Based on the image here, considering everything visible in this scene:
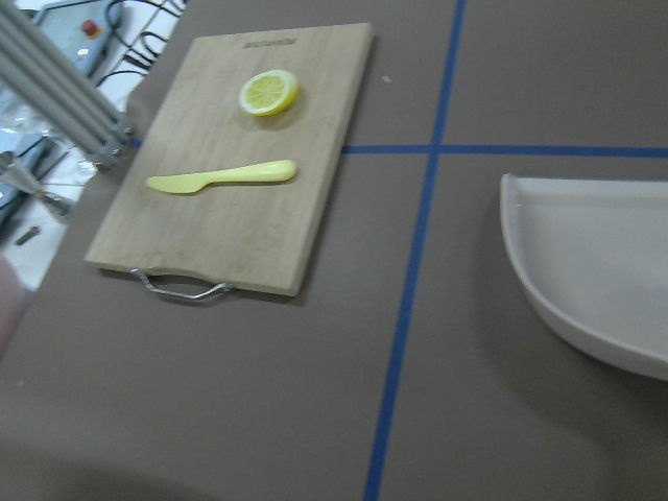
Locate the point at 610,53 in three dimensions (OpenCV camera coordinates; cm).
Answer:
(24.8, -18.0, 43.5)

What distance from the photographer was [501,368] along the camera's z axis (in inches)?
13.29

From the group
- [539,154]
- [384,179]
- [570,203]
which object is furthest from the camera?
[384,179]

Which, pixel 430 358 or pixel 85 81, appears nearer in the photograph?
pixel 430 358

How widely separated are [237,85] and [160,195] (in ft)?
0.503

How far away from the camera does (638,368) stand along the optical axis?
0.930 ft

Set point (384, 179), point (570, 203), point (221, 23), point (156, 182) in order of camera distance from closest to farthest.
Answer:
point (570, 203) → point (384, 179) → point (156, 182) → point (221, 23)

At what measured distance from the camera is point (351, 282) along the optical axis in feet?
1.322

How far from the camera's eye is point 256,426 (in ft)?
1.207

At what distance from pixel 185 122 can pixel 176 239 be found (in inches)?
6.00

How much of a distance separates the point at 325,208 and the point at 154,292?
17.8 cm

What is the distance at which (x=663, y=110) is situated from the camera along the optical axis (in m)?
0.394

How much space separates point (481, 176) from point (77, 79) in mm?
433

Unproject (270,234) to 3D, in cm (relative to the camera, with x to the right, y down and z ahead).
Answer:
(-5.7, -1.7, 43.3)

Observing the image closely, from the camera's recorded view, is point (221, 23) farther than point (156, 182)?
Yes

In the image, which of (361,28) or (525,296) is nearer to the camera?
(525,296)

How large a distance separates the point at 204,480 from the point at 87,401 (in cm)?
13.8

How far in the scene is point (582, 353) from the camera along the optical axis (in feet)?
1.074

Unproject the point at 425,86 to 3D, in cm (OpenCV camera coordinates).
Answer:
(9.0, -16.7, 48.3)

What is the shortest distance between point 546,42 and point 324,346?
356 mm

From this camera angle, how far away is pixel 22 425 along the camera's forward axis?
1.404ft

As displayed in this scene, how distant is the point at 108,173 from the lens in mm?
550

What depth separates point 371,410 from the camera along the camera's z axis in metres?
0.349
